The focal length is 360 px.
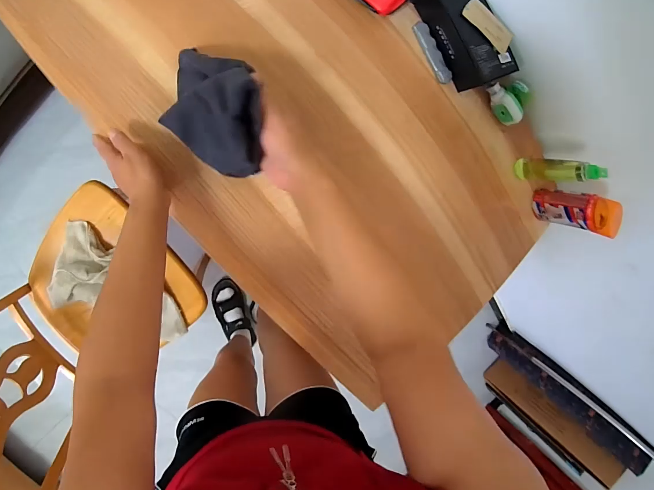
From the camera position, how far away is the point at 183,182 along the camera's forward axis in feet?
1.535

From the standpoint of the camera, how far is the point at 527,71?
1.713 feet

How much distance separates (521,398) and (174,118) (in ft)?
5.690

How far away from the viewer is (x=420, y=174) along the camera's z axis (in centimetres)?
55.3

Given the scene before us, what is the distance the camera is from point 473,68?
1.578ft

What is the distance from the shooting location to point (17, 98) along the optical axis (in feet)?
2.529

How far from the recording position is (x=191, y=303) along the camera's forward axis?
0.808m

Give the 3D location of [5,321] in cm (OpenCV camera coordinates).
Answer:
(-195.1, 49.8, 149.3)

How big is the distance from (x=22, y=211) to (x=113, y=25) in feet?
3.708

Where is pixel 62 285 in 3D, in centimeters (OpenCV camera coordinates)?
(-62.0, 10.2, 67.2)

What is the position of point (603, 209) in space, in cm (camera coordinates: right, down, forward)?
(49.7, -5.8, 48.8)

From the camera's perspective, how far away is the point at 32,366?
0.594 m

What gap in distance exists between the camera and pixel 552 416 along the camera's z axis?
1.226 meters

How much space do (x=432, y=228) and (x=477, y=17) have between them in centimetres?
36.0

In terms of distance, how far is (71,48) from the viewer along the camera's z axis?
370 mm

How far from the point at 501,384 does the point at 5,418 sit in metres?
1.894

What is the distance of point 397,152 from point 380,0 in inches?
9.52
